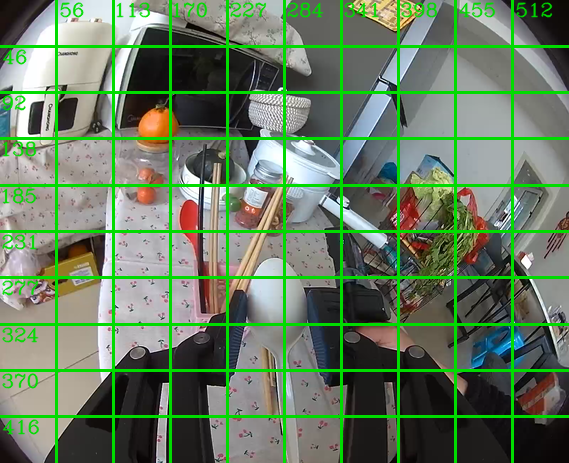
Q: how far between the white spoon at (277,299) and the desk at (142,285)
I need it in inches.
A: ~10.4 inches
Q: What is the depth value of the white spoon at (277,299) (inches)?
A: ~4.6 inches
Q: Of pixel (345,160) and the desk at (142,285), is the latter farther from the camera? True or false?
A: false
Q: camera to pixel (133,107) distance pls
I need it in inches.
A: ~13.1 inches
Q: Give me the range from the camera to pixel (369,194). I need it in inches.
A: ~101.7 inches
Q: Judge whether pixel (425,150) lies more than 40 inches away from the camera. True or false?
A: true
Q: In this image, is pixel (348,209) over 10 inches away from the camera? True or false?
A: true
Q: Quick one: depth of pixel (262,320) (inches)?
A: ~4.5 inches
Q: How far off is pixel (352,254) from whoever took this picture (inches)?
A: ~9.3 inches
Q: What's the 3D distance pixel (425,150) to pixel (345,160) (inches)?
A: ~98.3 inches
